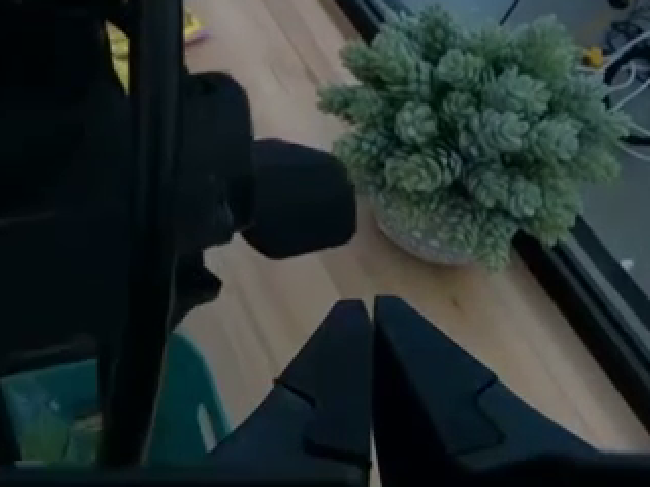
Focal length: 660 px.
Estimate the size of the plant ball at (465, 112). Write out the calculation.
Real size ≈ 14.5 cm
Opposite edges: (400, 17), (555, 243)
Apparent size = √((555 - 400)² + (243 - 17)²) = 274 px
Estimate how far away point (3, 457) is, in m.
0.192
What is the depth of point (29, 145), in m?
0.122
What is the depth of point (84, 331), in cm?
12.9
